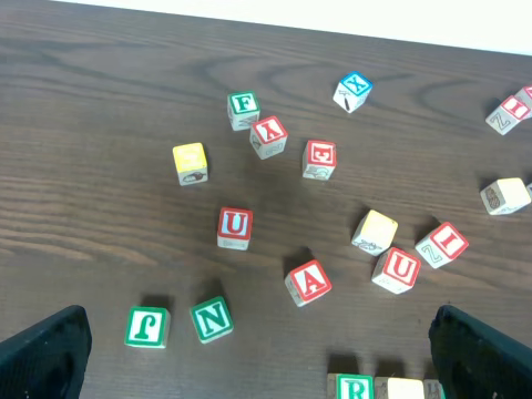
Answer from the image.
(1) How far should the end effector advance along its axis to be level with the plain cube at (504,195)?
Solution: It's 0.272 m.
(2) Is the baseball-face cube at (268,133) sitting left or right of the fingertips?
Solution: Right, as far as I can tell.
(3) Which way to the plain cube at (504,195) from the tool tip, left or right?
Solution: Pretty sure it's right.
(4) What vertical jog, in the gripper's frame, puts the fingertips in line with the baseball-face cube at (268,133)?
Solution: Move 0.033 m down.
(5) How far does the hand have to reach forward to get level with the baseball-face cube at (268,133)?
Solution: I'd say 0.305 m.
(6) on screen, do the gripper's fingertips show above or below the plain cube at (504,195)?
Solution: The gripper's fingertips appear below the plain cube at (504,195) in the photo.
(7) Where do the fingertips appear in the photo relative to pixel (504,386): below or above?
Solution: In the photo, the fingertips are above pixel (504,386).
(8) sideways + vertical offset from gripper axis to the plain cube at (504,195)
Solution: Move the gripper 0.262 m right and 0.090 m down.
